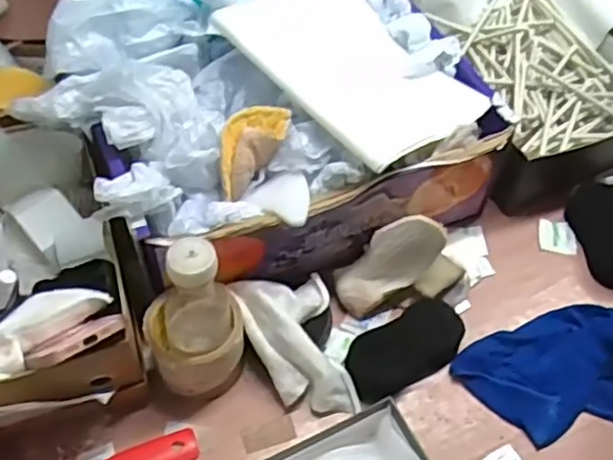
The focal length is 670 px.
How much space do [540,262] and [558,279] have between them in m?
0.027

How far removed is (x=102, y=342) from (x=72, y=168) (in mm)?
246

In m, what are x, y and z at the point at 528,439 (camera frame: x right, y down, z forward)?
(0.213, 0.201, 0.639)

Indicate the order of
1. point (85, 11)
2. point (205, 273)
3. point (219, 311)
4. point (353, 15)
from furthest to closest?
point (353, 15)
point (85, 11)
point (219, 311)
point (205, 273)

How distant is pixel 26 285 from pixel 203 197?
205mm

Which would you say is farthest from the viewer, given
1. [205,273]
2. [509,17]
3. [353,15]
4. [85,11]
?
[509,17]

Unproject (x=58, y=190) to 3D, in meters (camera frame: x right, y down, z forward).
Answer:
(-0.262, -0.042, 0.719)

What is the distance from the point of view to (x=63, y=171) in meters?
0.724

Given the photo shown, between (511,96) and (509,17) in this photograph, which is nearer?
(511,96)

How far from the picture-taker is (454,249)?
0.769 metres

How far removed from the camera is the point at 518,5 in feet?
3.014

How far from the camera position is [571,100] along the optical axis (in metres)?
0.830

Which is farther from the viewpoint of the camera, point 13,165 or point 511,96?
point 511,96

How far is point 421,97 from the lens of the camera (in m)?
0.703

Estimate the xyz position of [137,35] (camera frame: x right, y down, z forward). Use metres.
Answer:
(-0.176, -0.203, 0.709)

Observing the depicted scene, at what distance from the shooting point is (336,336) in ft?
2.309

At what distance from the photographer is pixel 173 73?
66.7cm

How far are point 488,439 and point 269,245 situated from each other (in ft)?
0.922

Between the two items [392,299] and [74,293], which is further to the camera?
[392,299]

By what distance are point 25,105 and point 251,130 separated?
219 millimetres

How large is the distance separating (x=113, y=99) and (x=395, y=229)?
0.298m

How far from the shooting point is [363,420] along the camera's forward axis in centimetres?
58.1

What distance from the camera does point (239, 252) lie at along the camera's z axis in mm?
664
